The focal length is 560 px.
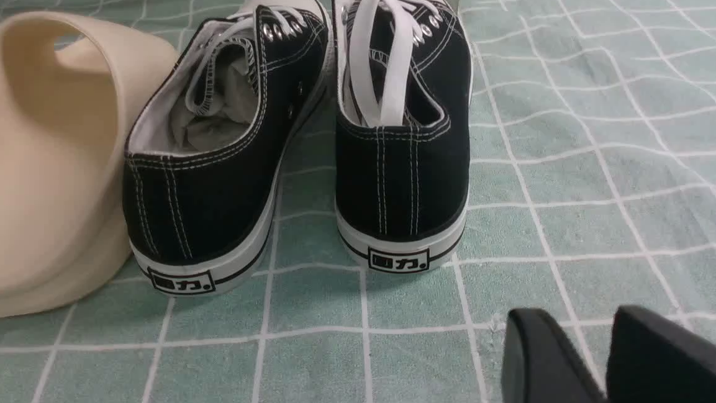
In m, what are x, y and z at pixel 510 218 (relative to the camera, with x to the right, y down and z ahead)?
(0.084, 0.009, 0.312)

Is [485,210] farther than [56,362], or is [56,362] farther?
[485,210]

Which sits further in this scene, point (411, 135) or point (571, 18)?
point (571, 18)

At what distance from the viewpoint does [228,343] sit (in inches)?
10.21

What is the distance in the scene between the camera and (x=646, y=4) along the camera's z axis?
1.583 feet

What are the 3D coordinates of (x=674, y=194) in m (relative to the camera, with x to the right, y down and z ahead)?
(0.175, -0.004, 0.319)

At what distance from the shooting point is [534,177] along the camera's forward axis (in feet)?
1.100

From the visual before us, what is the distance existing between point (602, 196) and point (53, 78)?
34.5 centimetres

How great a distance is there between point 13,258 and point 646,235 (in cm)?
32.4

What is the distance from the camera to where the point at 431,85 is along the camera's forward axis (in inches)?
10.23

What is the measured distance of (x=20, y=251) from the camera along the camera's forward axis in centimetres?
28.4

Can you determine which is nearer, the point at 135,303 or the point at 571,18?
the point at 135,303

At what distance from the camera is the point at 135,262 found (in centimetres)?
29.9

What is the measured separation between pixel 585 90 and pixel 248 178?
26.0 centimetres

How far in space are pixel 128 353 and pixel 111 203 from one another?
0.257 ft

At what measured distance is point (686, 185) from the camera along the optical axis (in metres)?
0.324

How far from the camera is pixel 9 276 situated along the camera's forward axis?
0.260 metres

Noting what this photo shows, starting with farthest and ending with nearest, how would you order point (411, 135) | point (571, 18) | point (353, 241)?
point (571, 18) → point (353, 241) → point (411, 135)

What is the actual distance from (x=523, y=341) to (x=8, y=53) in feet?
1.114

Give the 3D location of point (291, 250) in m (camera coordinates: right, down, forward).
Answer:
(-0.036, 0.026, 0.300)

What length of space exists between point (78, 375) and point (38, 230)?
0.090m

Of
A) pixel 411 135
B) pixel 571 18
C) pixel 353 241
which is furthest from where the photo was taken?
pixel 571 18

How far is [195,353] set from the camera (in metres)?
0.256
